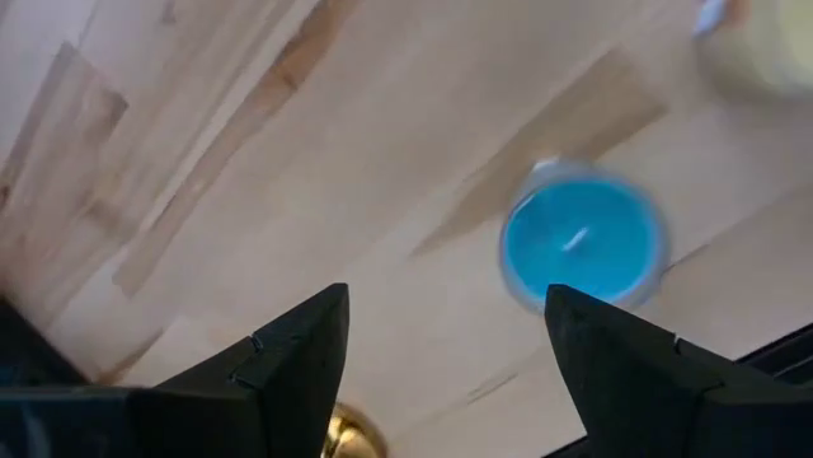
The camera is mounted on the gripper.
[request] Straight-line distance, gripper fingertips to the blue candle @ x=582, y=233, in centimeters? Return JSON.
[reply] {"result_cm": 5.7}
